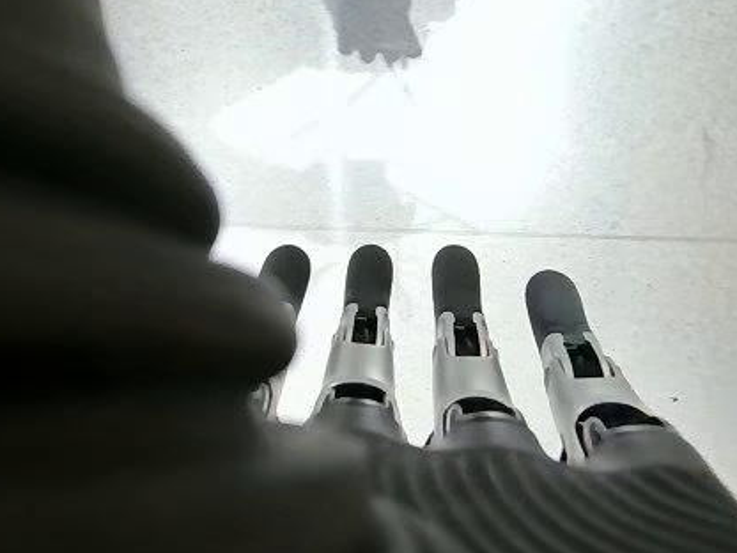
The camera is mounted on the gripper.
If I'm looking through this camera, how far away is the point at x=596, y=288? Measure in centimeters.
55.0 cm, roughly.
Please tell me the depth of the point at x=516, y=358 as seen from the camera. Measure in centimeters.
About 59.1 cm.
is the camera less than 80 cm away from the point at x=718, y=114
Yep.
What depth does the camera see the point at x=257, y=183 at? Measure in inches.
Depth: 21.8 in.
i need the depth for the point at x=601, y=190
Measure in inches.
The depth is 20.3 in.
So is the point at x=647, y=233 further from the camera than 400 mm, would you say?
Yep.
